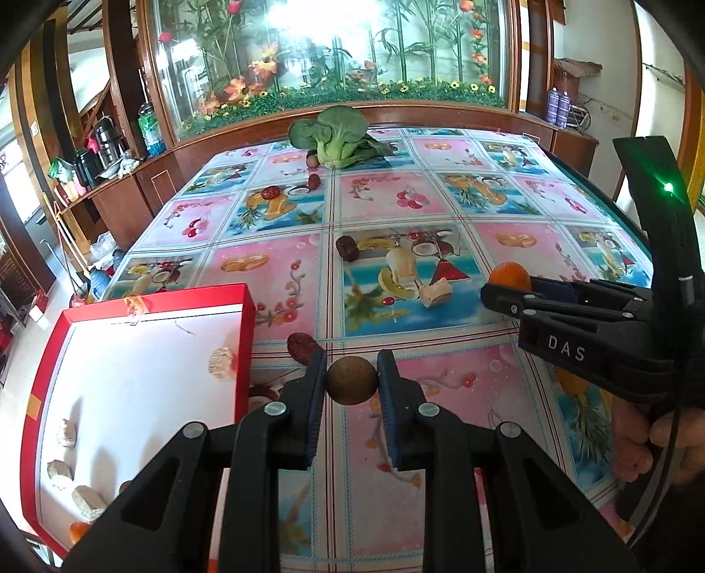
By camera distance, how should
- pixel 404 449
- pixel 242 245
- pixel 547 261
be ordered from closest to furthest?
1. pixel 404 449
2. pixel 547 261
3. pixel 242 245

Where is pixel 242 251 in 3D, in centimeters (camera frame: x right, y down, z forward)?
(-11.5, -4.2, 27.3)

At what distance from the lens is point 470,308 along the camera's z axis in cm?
19.8

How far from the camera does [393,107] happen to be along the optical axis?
100.9 cm

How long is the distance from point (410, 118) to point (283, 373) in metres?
1.258

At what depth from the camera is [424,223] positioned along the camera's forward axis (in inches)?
10.94

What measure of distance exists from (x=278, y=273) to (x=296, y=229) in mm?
68

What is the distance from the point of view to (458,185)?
339 millimetres

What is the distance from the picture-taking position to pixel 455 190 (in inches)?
12.97

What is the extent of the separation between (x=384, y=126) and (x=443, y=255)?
3.631ft

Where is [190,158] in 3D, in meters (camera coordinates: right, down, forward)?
(-0.806, -0.671, 1.081)

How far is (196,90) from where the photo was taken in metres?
0.897

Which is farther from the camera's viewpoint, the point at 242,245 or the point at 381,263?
the point at 242,245

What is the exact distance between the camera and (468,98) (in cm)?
100.9

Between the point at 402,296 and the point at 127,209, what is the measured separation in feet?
5.137

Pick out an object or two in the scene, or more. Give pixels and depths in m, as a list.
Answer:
- small brown fruit (351,380): 0.106 m

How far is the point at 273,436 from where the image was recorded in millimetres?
69

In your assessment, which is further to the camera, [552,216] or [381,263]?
[552,216]
